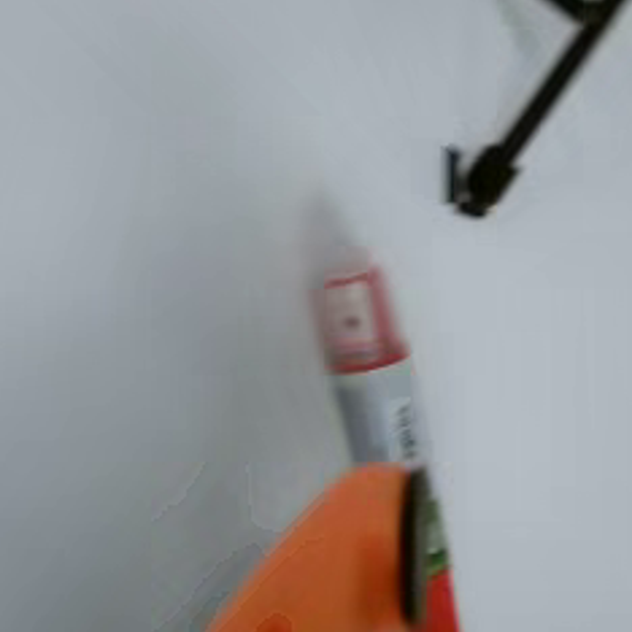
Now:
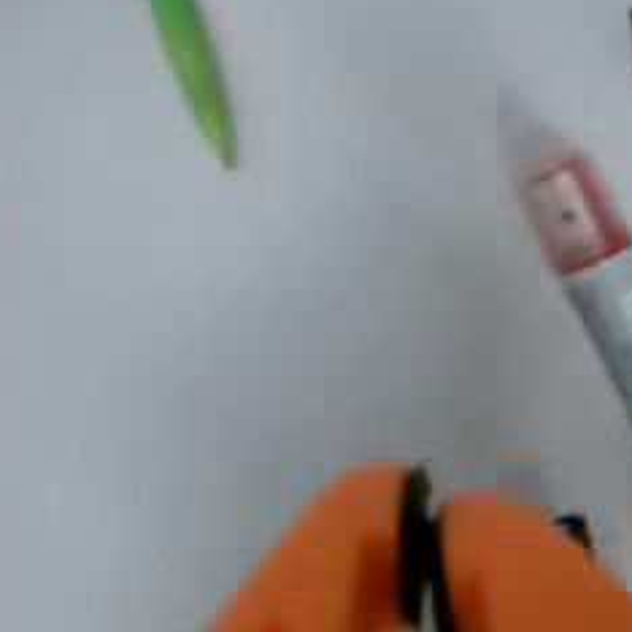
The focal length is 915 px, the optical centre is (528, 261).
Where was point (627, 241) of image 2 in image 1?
[401, 355]
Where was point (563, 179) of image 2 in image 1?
[355, 288]
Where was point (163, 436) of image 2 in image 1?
out of view
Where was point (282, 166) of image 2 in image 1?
[91, 222]
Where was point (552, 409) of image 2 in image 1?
[296, 498]
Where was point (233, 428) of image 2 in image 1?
out of view
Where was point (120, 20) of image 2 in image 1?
out of view
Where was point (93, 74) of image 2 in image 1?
out of view
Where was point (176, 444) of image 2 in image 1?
out of view
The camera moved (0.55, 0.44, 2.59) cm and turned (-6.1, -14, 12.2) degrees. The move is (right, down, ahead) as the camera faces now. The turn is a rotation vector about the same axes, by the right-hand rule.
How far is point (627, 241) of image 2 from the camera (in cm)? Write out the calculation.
Same point in image 1: (401, 355)
Lens distortion: small
With the camera's turn undone = (401, 355) rotated by (6.1, 14, -12.2) degrees = (637, 258)
Parallax in y = 258 − 241 = 17 px
Pixels from centre = 258 − 261 = -3 px
Depth = (focal length × move down − pixels from centre × move ahead) ÷ parallax = (915 × 0.44 − (-3) × 2.59) ÷ 17 = (402.6 − (-7.77)) ÷ 17 = 410.37 ÷ 17 = 24.1 cm
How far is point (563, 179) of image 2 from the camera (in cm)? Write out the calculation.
Same point in image 1: (355, 288)
Lens distortion: small
With the camera's turn undone = (355, 288) rotated by (6.1, 14, -12.2) degrees = (578, 203)
Parallax in y = 203 − 179 = 24 px
Pixels from centre = 203 − 261 = -58 px
Depth = (focal length × move down − pixels from centre × move ahead) ÷ parallax = (915 × 0.44 − (-58) × 2.59) ÷ 24 = (402.6 − (-150.22)) ÷ 24 = 552.82 ÷ 24 = 23.0 cm
